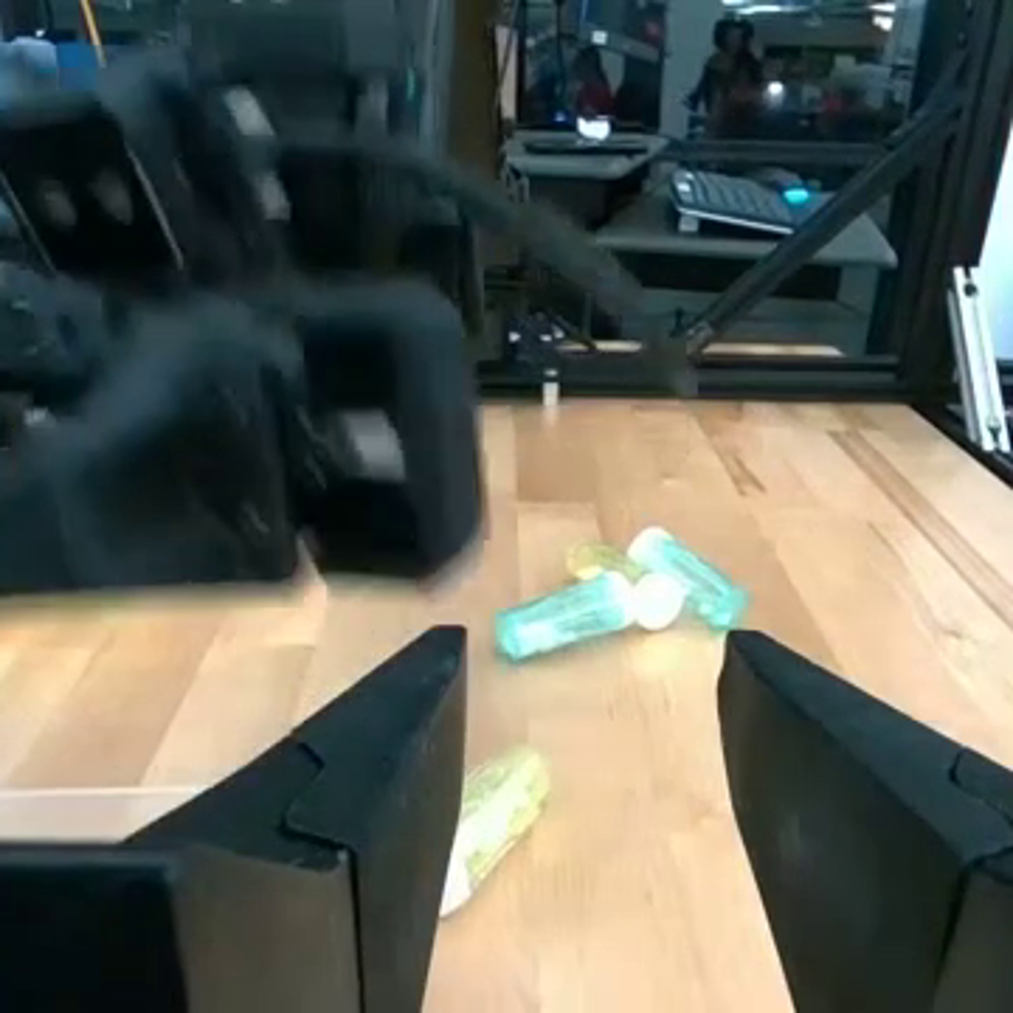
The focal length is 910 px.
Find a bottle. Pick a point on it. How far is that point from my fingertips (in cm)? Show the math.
Where the fingertips would meet: pixel (599, 674), depth ≈ 11.0 cm
Bottle: pixel (659, 552), depth ≈ 48.1 cm
Forward = object depth - fingertip depth = 48.1 - 11.0 = 37.1 cm
Right of the fingertips ≈ 6.6 cm
Down from the fingertips ≈ 0.1 cm
Distance = sqrt(forward^2 + right^2 + down^2) = sqrt(37.1^2 + 6.6^2 + 0.1^2) = 37.7 cm
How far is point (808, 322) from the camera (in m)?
1.13
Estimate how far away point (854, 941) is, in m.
0.07
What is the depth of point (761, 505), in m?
0.61
